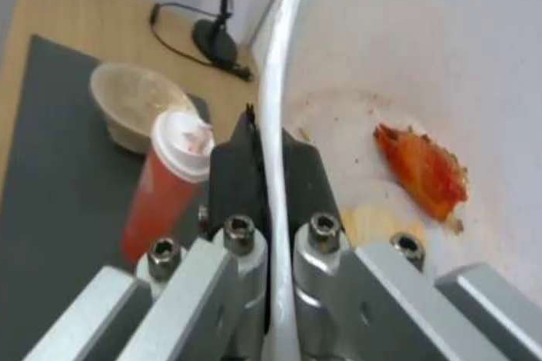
Give me the width of the red crayfish scrap, please. Answer: 3.5 centimetres
Camera distance of the red crayfish scrap? Answer: 21.0 centimetres
